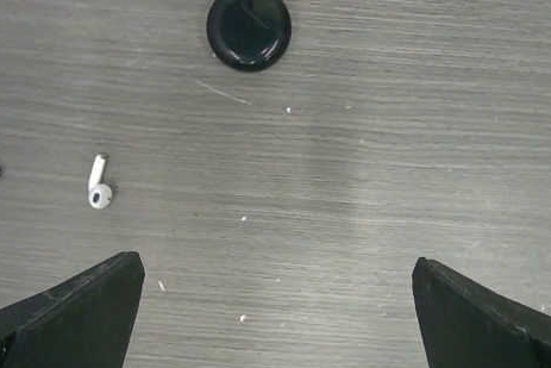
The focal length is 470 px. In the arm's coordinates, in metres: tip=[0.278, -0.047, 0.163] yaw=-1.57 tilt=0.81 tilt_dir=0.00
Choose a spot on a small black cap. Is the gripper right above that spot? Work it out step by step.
Small black cap: at (249, 18)
Where the gripper would land: (276, 222)
Error right in the picture: about -0.017 m
Error up in the picture: about 0.117 m
Picture right, in the arm's axes = (cos(yaw), sin(yaw)) = (cos(-1.57), sin(-1.57)) = (0.001, -1.000)
Picture up, in the arm's axes = (-sin(yaw), cos(yaw)) = (1.000, 0.001)
Move = error right * picture right + error up * picture up = -0.017 * (0.001, -1.000) + 0.117 * (1.000, 0.001) = (0.117, 0.017) m
New position = tip + move = (0.278, -0.047) + (0.117, 0.017) = (0.395, -0.030) m
Distance to move = sqrt(0.117^2 + 0.017^2) = 0.118 m
Lined up (within 0.02 m)? 0.118 >= 0.02, so no
